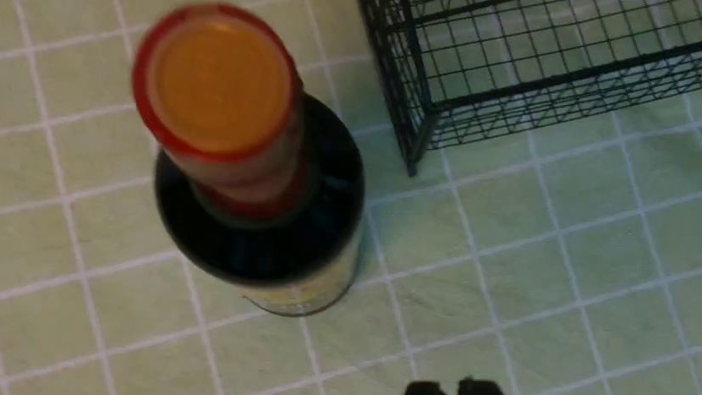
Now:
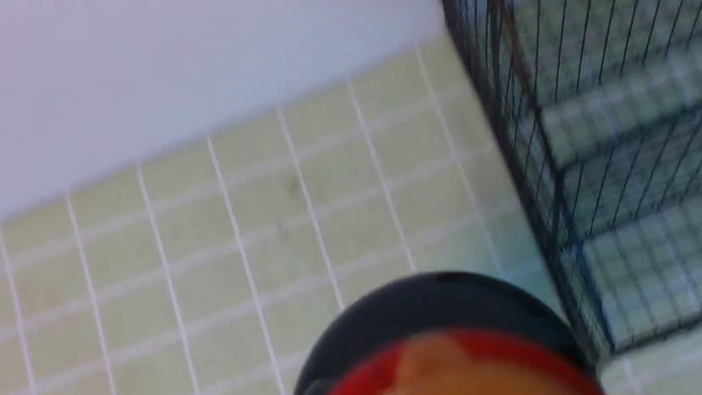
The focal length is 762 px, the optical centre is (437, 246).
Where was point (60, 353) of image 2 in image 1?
out of view
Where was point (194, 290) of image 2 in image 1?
out of view
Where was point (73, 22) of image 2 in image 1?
out of view
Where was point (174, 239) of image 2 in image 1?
out of view
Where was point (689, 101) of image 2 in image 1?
out of view
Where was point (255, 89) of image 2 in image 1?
out of view
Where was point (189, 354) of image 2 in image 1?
out of view
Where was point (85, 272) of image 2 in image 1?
out of view
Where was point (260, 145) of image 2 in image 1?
out of view
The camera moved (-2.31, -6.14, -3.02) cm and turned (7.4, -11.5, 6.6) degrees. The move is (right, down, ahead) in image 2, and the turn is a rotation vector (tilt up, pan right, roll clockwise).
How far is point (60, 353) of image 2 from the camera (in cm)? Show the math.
Match in image 1: out of view, so can't triangulate
Depth ≈ 47.3 cm
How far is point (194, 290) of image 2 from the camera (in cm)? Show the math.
Match in image 1: out of view, so can't triangulate
Depth ≈ 47.4 cm
